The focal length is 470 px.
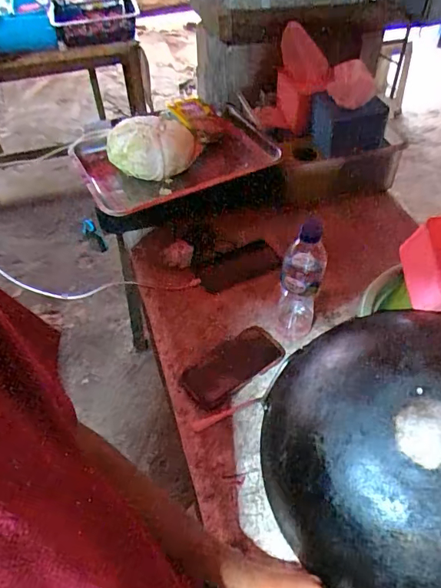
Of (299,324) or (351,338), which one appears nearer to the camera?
(351,338)

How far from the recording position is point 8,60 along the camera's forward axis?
1859 millimetres

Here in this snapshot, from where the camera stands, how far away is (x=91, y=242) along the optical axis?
2.198 metres

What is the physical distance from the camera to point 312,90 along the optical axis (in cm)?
95.0

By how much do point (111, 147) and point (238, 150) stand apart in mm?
259

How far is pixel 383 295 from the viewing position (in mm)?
767

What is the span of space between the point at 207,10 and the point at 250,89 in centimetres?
25.5

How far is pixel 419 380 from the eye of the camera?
53.1 cm

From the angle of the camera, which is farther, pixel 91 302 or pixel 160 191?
pixel 91 302

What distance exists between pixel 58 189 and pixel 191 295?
1971 millimetres

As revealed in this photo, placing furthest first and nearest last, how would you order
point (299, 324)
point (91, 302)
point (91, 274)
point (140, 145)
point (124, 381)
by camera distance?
point (91, 274) → point (91, 302) → point (124, 381) → point (140, 145) → point (299, 324)

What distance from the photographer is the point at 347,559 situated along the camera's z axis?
511 mm

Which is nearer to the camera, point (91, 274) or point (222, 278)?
point (222, 278)

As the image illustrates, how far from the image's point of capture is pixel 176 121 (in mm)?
979

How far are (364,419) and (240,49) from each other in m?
0.856

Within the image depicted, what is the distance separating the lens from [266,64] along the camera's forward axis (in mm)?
966

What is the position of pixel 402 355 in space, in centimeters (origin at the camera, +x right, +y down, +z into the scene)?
(21.6, 7.3, 55.2)

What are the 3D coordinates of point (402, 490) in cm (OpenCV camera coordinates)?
(19.0, 20.6, 48.6)

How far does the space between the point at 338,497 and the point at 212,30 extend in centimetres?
105.5

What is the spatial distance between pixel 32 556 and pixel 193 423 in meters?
0.473

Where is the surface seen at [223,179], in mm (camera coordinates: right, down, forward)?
(5, -219, 888)

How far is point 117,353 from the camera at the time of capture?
182.1 cm

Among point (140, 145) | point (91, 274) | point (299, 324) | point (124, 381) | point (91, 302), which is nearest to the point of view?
point (299, 324)
